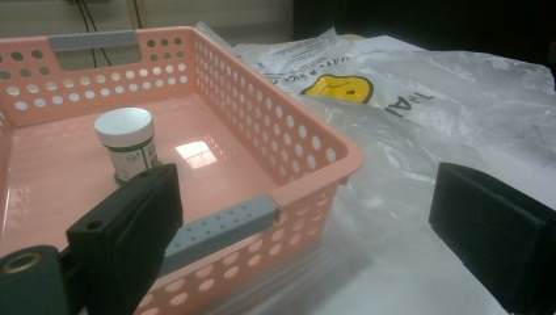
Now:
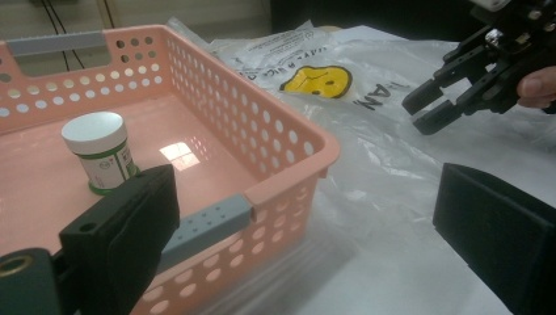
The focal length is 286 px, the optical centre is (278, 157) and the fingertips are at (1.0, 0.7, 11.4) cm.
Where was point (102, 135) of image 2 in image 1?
[132, 129]
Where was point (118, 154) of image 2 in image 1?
[145, 148]
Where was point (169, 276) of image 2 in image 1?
[191, 270]
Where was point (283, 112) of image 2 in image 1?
[308, 117]
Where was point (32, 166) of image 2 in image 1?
[62, 155]
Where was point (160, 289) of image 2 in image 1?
[181, 281]
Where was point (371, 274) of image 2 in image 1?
[386, 283]
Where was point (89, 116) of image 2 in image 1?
[120, 111]
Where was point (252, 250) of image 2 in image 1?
[270, 251]
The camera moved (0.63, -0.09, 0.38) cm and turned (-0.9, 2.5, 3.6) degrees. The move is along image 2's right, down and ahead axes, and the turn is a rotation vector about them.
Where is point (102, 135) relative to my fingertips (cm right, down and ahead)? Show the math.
Match in image 1: (132, 129)
Lens distortion: small, but the point shifts too little to triangulate reliably
Depth ≈ 19.9 cm
Right of the camera ≈ -12.4 cm
Down from the camera ≈ -1.6 cm
Offset = (right, down, depth) - fingertips = (-12.4, -1.6, 19.9) - (1.0, 0.7, 11.4) = (-13.4, -2.3, 8.5) cm
Between the fingers? no
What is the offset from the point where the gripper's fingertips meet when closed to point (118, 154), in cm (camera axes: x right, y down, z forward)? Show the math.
Match in image 1: (145, 148)
Lens distortion: small
Without the rotation = (145, 148) rotated by (0.9, -2.5, -3.6) degrees = (129, 152)
Shift in x = 129 - 118 = 11 px
Pixels from centre = 129 - 278 = -149 px
Depth = (focal length * move right - pixels from centre * move ahead) / shift = (286 * 0.63 - (-149) * 0.38) / 11 = (180.18 - (-56.62)) / 11 = 236.8 / 11 = 21.5 cm
Right of the camera = (x - centre x) * depth / focal length = (118 - 278) * 21.5 / 286 = -12.0 cm
Down from the camera = (y - centre y) * depth / focal length = (154 - 157) * 21.5 / 286 = -0.2 cm
Offset = (right, down, depth) - fingertips = (-12.0, -0.2, 21.5) - (1.0, 0.7, 11.4) = (-13.0, -0.9, 10.1) cm
Between the fingers? no
